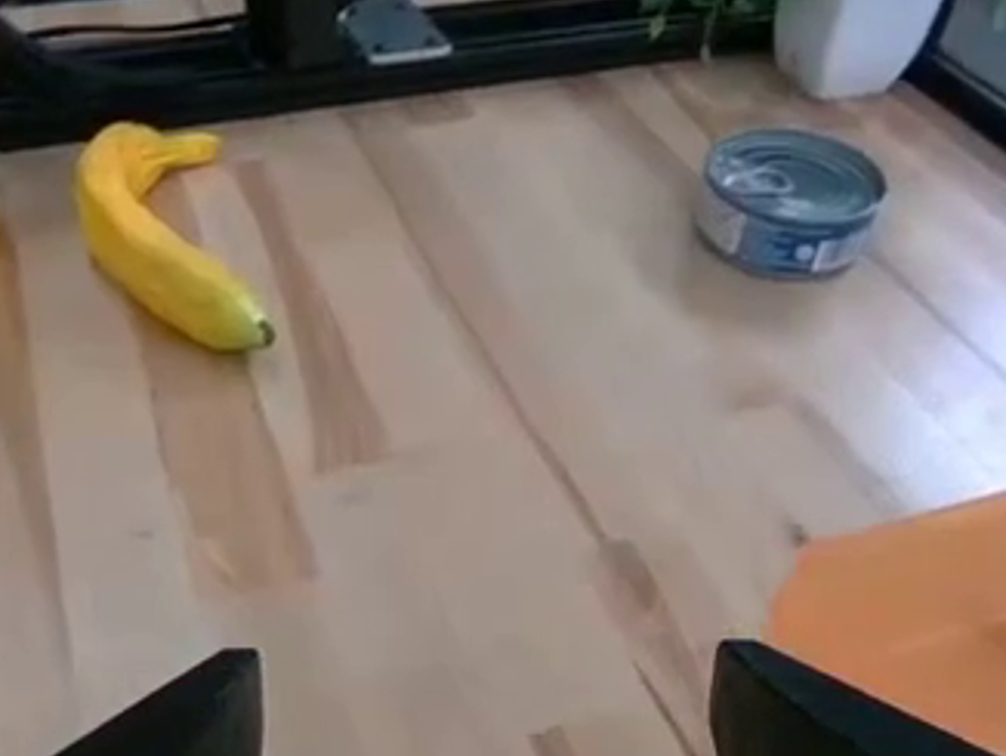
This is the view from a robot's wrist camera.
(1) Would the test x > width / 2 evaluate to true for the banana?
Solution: no
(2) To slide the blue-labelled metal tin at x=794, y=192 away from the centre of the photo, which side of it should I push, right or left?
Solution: left
